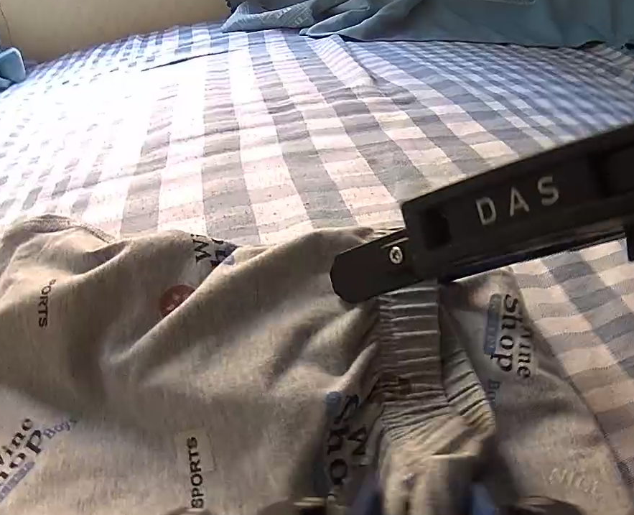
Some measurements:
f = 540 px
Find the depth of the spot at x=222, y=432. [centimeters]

Close to 16.2 cm.

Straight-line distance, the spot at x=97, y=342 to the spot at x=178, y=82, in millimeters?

I get 559 mm.

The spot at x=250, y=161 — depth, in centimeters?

42.2 cm from the camera.

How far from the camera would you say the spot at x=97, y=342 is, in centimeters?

Roughly 19.1 cm from the viewpoint.

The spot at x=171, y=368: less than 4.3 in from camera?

no

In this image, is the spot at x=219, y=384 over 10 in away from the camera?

no

